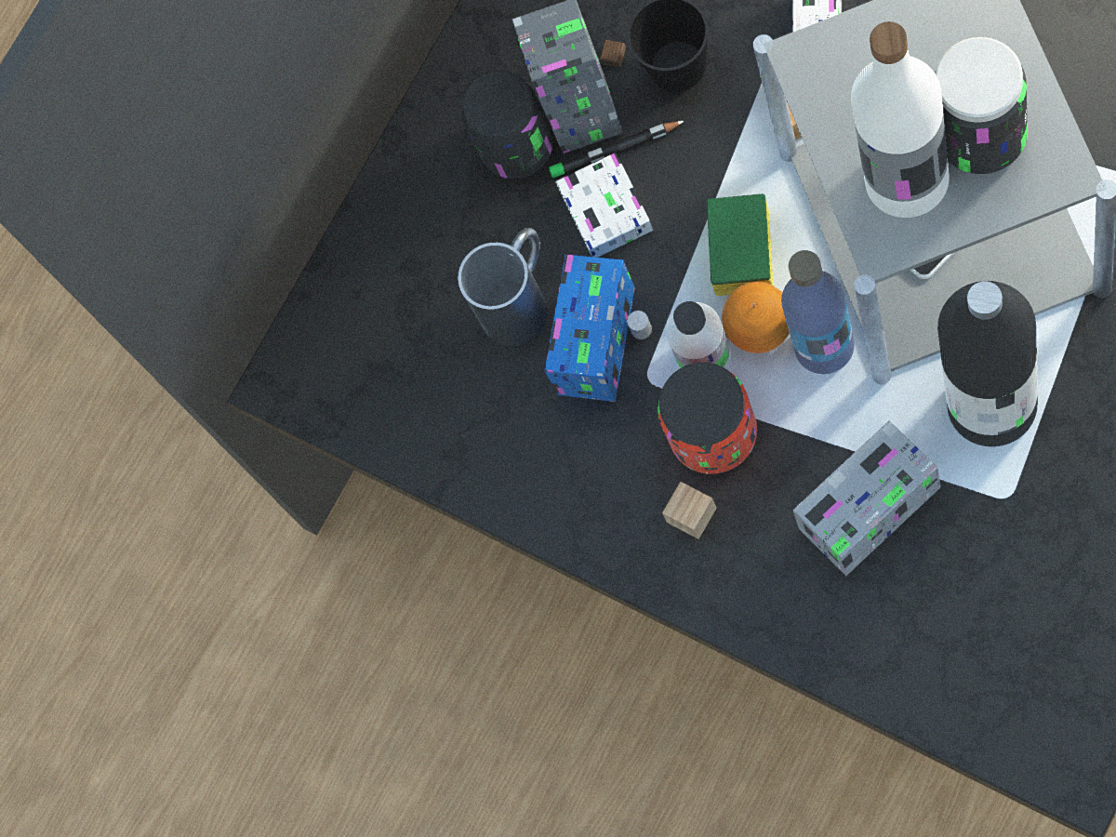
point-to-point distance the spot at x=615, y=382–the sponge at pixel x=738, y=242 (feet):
0.6
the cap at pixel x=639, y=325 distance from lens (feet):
9.1
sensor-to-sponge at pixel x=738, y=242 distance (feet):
9.1
